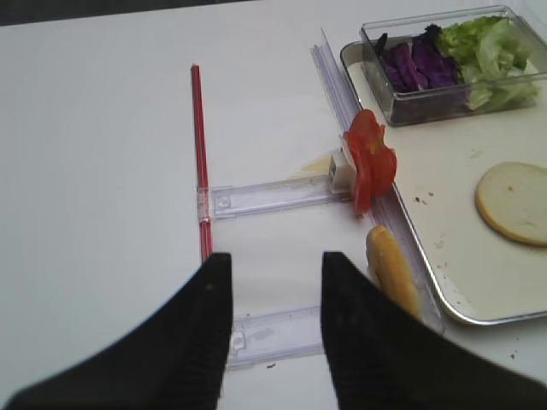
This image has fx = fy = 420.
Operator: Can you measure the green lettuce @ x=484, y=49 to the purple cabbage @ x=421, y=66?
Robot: Around 6.6 cm.
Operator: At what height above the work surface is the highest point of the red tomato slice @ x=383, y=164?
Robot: Around 5.8 cm.
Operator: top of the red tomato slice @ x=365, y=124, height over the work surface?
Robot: Around 5.7 cm.
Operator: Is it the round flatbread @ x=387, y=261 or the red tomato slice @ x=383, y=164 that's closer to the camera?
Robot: The round flatbread.
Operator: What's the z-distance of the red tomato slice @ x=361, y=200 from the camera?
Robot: Around 37.5 cm.
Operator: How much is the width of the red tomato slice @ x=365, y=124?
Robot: Around 2.3 cm.
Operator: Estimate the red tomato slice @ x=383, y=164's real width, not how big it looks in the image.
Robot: Around 2.1 cm.
